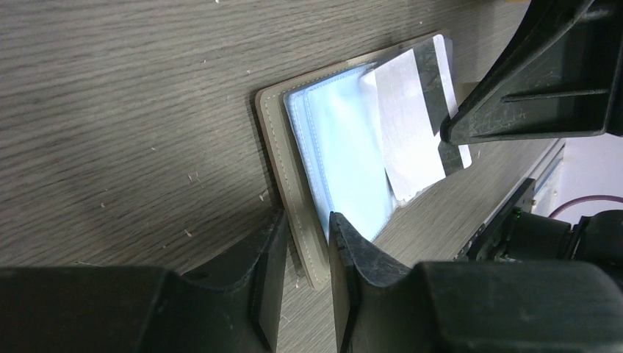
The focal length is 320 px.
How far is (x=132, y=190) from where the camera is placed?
0.347 feet

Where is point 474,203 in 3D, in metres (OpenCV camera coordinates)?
(0.170, 0.026, 0.329)

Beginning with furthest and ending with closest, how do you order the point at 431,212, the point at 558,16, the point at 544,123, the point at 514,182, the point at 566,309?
the point at 514,182
the point at 431,212
the point at 544,123
the point at 558,16
the point at 566,309

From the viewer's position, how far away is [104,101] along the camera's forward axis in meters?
0.10

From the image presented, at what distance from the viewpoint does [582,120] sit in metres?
0.18

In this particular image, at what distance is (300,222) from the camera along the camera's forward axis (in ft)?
0.50

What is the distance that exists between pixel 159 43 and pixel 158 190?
0.161ft

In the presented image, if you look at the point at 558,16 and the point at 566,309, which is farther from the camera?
the point at 558,16

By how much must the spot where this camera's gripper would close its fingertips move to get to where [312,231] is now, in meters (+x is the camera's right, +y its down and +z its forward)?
(0.003, 0.009, 0.010)

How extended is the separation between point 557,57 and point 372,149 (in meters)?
0.11

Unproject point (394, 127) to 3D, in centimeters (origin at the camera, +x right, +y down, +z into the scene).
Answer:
(4.8, -2.9, 18.1)

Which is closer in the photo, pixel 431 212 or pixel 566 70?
pixel 566 70

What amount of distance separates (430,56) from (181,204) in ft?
0.49

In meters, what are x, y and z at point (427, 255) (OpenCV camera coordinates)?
(0.102, 0.067, 0.277)

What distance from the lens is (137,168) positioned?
10.5 cm

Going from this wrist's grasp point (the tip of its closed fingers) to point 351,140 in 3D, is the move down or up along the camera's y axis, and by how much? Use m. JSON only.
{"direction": "up", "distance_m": 0.037}

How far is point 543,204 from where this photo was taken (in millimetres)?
552

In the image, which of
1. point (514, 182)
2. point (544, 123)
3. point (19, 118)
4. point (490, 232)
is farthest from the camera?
point (514, 182)

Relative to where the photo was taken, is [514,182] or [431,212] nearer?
[431,212]

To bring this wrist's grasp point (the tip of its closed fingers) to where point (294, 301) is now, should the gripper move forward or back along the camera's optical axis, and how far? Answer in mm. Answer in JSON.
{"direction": "forward", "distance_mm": 23}

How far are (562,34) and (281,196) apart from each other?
0.16 meters

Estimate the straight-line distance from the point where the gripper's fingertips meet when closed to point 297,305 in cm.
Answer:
5.8

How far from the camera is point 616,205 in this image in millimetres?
573

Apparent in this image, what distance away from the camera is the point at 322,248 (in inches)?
6.56

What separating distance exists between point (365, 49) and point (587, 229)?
344 mm

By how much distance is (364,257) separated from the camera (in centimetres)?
8.7

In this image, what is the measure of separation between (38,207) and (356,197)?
133mm
